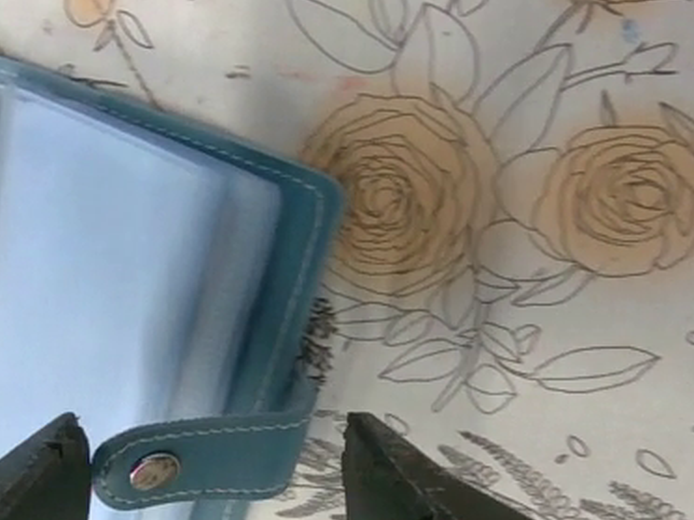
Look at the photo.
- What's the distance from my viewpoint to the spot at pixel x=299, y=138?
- About 16.3cm
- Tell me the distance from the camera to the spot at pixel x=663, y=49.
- About 14.1cm
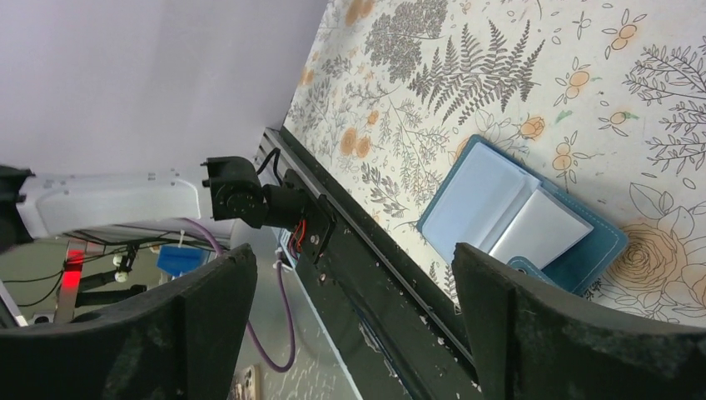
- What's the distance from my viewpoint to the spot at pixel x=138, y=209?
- About 43.4cm
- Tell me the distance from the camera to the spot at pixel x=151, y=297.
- About 8.9cm
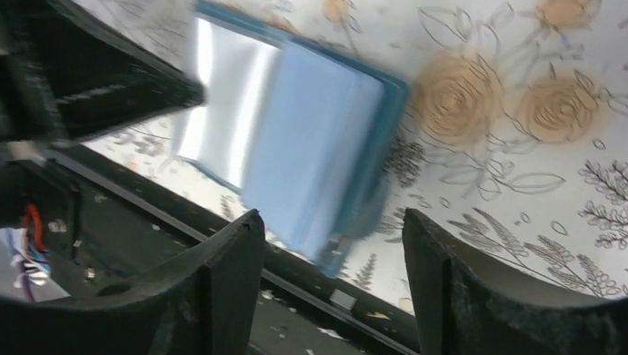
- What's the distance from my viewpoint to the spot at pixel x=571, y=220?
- About 15.3cm
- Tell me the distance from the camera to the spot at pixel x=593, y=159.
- About 14.6cm
